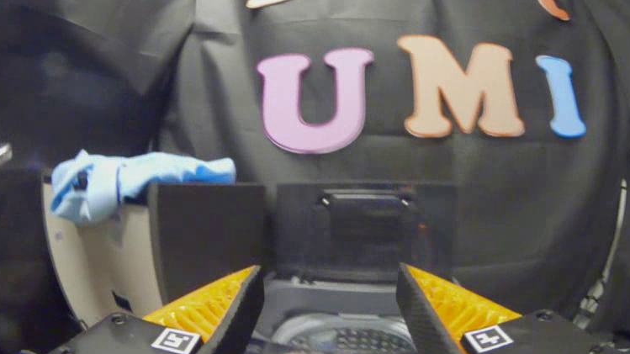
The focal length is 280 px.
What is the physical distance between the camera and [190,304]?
10.0 centimetres

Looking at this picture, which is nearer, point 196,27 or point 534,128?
point 534,128

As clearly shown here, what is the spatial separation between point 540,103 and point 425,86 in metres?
0.352

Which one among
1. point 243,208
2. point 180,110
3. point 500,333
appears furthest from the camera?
point 180,110

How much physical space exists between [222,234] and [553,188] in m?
0.784

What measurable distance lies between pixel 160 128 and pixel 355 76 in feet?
1.897

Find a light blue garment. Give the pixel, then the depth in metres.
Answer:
[129, 183], 0.252 metres

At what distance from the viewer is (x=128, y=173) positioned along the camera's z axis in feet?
0.846

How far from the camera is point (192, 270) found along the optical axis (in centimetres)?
30.9

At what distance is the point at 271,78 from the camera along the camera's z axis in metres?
0.684

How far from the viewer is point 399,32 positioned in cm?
61.0

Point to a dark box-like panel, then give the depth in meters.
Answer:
(204, 234), 0.340 meters

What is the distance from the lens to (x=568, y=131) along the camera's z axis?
51.9 centimetres

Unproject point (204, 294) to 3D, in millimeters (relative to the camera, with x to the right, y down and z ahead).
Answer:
(-53, 64, 112)

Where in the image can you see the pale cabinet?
(103, 272)

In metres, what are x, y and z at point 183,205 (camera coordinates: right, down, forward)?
(-0.153, 0.039, 0.295)

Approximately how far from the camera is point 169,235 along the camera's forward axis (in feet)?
0.883

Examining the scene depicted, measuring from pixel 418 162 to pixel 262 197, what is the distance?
359mm

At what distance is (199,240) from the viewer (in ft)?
1.079

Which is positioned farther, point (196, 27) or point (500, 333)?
point (196, 27)
